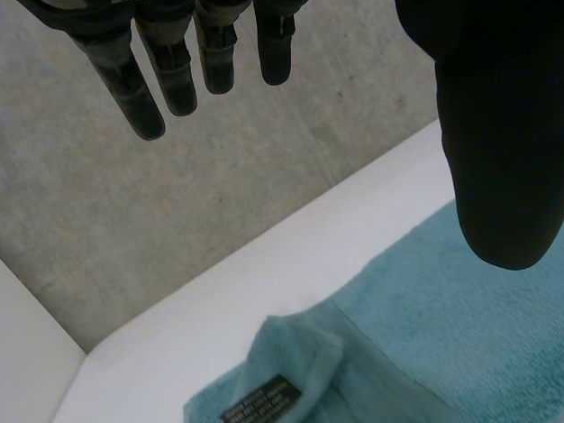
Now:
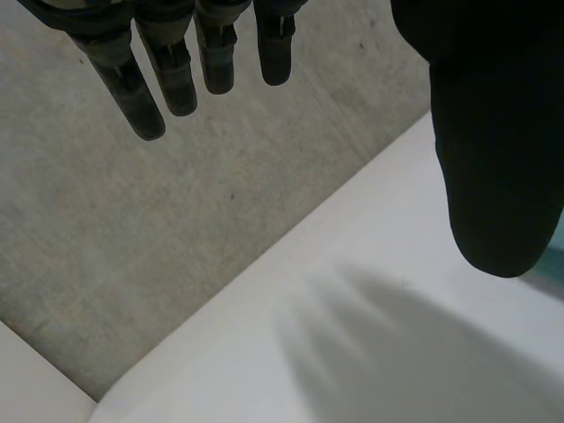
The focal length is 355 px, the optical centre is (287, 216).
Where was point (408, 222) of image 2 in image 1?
[350, 240]
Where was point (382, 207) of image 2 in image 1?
[335, 226]
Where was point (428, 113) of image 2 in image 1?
[384, 154]
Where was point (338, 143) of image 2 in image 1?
[311, 168]
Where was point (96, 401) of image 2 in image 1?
[86, 353]
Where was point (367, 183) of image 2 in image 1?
[328, 204]
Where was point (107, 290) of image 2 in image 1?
[107, 263]
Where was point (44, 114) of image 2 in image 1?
[77, 112]
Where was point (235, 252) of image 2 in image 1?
[217, 244]
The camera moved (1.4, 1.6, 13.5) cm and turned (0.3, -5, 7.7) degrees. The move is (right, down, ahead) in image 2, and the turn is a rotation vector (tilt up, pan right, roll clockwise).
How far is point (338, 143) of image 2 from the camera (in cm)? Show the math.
Same point in image 1: (311, 168)
Lens distortion: small
Corrected for the turn = (311, 168) rotated by (-0.3, 5, -7.7) degrees = (336, 165)
Parallax in y = 165 − 143 = 22 px
Pixels from centre = 165 − 216 = -51 px
Depth = (focal length × move down − pixels from centre × move ahead) ÷ parallax = (355 × 1.6 − (-51) × 13.5) ÷ 22 = (568 − (-688.5)) ÷ 22 = 1256.5 ÷ 22 = 57.1 cm
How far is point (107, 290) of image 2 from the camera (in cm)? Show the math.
Same point in image 1: (107, 263)
Lens distortion: small
Corrected for the turn = (107, 263) rotated by (-0.3, 5, -7.7) degrees = (152, 284)
Parallax in x = 152 − 107 = 45 px
Pixels from centre = 152 − 287 = -135 px
Depth = (focal length × move right − pixels from centre × move ahead) ÷ parallax = (355 × 1.4 − (-135) × 13.5) ÷ 45 = (497 − (-1822.5)) ÷ 45 = 2319.5 ÷ 45 = 51.5 cm
